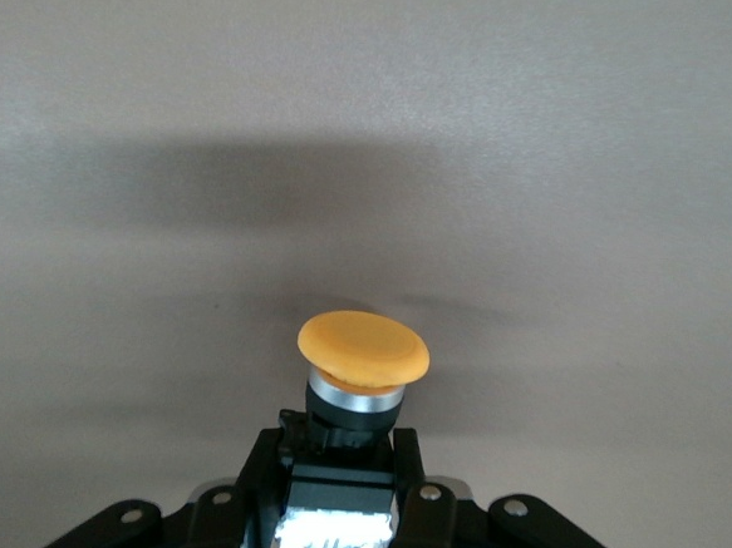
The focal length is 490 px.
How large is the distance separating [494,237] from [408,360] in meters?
0.06

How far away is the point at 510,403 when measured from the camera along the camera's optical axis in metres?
0.19

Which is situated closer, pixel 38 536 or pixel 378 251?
pixel 378 251

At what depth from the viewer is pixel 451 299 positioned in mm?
177

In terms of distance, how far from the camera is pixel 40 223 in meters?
0.17

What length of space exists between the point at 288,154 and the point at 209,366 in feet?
0.28

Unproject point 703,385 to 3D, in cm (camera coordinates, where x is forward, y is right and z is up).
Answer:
(18.5, 13.1, -4.3)

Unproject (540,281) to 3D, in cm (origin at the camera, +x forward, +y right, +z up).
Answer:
(17.5, 6.3, -0.3)

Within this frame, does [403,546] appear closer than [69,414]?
Yes

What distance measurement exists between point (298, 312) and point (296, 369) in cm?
2.3

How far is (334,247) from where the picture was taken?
0.568 feet

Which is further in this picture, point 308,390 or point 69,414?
point 69,414

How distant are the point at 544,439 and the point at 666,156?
11.4 centimetres

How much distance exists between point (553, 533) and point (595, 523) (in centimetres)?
12.8

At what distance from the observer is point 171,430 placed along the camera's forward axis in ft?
0.63

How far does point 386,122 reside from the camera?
0.16 metres

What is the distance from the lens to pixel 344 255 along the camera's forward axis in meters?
0.17

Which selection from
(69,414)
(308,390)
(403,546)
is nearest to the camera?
(403,546)

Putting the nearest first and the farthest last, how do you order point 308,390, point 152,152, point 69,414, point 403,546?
point 403,546
point 308,390
point 152,152
point 69,414

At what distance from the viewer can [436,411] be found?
18.9 cm

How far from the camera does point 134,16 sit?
0.16m

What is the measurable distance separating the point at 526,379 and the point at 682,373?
0.06m

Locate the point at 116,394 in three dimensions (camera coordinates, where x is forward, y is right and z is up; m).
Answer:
(0.188, -0.097, -0.047)
